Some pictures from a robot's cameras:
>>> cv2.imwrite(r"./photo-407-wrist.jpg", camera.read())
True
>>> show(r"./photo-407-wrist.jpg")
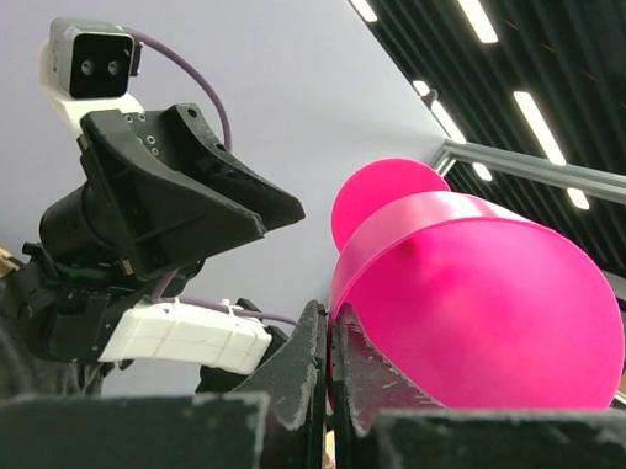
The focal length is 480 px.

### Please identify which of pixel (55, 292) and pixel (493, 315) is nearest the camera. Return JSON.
{"value": "pixel (493, 315)"}

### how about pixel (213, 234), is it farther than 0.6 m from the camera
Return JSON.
{"value": false}

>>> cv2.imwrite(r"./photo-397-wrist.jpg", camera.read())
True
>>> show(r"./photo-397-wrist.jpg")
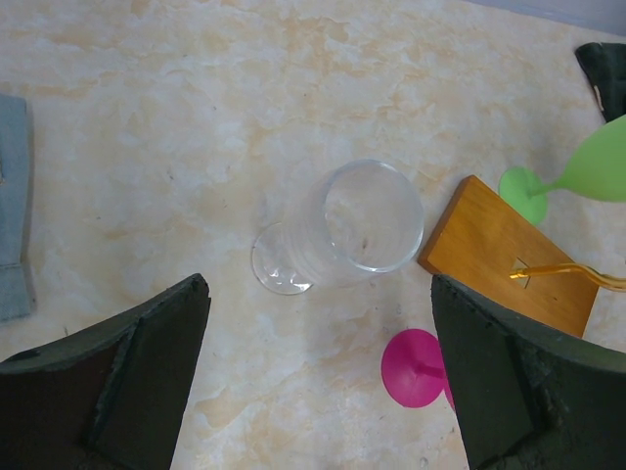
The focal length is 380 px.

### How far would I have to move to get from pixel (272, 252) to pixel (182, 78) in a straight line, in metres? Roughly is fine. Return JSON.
{"value_m": 0.19}

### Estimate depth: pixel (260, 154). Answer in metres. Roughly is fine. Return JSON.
{"value_m": 0.37}

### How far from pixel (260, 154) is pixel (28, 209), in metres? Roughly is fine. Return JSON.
{"value_m": 0.19}

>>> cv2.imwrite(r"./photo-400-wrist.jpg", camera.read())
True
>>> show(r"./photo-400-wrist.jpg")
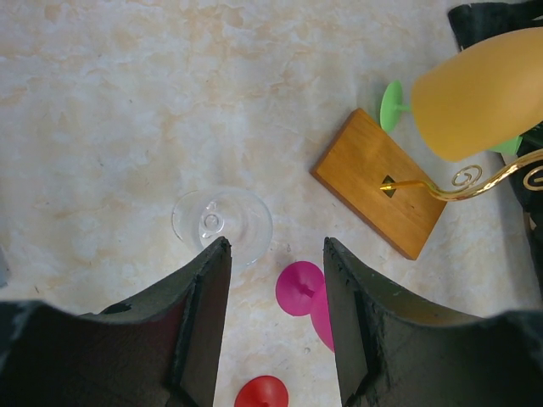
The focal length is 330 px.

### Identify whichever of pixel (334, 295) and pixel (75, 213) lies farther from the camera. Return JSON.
{"value": "pixel (75, 213)"}

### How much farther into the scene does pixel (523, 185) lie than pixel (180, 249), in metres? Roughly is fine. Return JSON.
{"value_m": 0.17}

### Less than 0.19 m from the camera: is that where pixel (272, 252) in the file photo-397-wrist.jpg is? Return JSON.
{"value": false}

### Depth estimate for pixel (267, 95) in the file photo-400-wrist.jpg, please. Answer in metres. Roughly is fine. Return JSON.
{"value_m": 0.44}

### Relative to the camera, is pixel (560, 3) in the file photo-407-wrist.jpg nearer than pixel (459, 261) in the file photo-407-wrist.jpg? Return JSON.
{"value": false}

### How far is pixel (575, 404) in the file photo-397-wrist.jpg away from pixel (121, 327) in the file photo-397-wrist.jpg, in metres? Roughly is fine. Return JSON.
{"value_m": 0.10}

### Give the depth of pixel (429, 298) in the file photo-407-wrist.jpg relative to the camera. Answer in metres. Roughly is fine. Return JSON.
{"value_m": 0.17}

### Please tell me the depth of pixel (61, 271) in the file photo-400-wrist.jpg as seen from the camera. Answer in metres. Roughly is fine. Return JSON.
{"value_m": 0.35}

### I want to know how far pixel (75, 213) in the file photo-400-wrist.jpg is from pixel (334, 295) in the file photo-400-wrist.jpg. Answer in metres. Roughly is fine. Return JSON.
{"value_m": 0.34}

